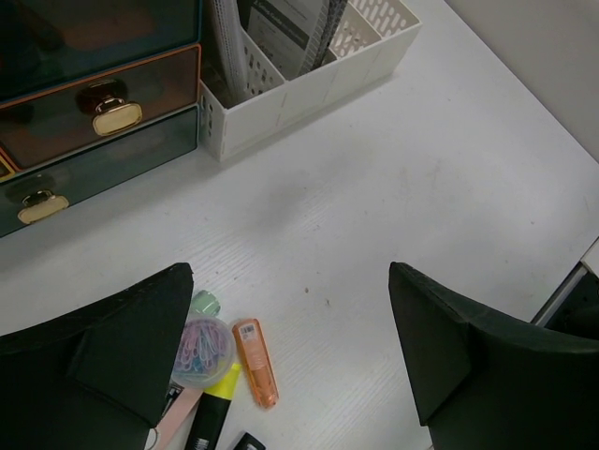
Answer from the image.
**Question:** If the drawer box near (47, 127) slid sideways at a constant speed, which way, right or left, would get it out of the photo later?
[A] left
[B] right
**Answer:** [B] right

**Question:** Sliding the drawer box near (47, 127) straight sideways out of the frame, which way is the longer trip, right or left?
[A] left
[B] right
**Answer:** [B] right

